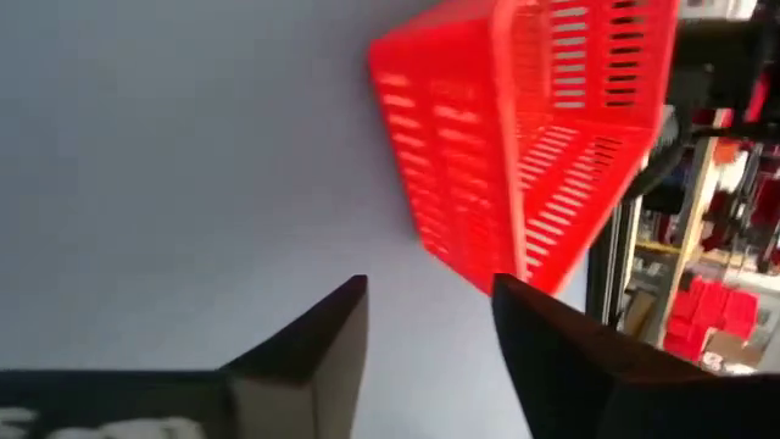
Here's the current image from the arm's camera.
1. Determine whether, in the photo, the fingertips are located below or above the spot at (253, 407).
above
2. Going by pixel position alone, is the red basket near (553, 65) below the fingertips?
no
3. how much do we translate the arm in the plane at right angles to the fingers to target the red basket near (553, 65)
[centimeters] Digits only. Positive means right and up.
[+8.2, +5.9]
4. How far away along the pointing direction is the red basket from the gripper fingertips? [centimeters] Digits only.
15.0
